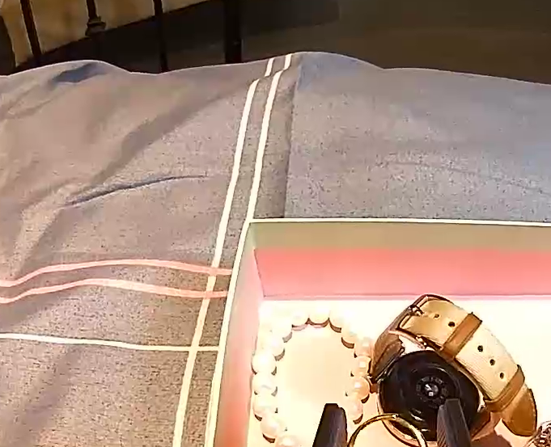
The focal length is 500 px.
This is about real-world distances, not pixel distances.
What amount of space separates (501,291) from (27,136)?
33.0cm

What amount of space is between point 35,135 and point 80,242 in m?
0.125

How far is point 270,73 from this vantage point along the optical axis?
34.9 centimetres

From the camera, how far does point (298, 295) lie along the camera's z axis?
22.2cm

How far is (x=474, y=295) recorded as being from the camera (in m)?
0.212

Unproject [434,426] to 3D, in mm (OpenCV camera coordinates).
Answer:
(57, 75, 165)

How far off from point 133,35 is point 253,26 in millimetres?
459

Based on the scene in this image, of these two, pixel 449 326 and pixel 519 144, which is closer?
pixel 449 326

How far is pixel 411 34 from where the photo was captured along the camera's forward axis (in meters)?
1.553

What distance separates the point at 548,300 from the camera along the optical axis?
8.13 inches

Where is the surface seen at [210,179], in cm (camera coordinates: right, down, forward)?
(-3.8, -2.6, 28.9)

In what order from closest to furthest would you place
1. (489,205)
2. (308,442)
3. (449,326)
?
(449,326), (308,442), (489,205)

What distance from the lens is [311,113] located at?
0.307 m

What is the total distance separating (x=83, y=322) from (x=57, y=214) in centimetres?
8.5

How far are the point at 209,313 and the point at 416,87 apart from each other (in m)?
0.225

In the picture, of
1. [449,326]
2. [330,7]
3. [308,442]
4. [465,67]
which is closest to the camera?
[449,326]

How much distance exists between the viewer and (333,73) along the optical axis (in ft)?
1.132

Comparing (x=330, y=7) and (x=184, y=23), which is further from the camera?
(x=330, y=7)

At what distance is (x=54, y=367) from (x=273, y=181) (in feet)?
0.502

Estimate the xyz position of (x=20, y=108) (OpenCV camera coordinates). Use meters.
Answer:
(-0.211, -0.097, 0.360)

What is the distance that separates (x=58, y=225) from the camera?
10.79 inches

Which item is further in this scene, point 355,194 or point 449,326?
point 355,194

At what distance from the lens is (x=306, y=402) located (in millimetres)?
187
